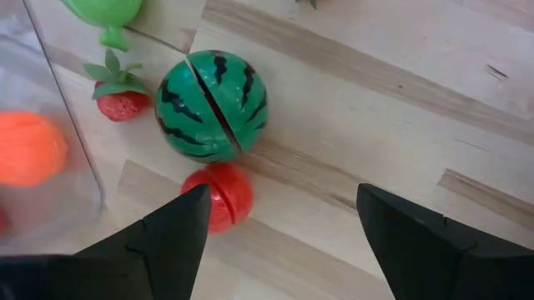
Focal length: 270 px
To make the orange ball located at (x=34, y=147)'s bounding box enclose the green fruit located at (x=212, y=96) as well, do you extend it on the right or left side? Right
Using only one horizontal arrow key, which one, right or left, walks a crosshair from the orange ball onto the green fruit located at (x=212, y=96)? Right
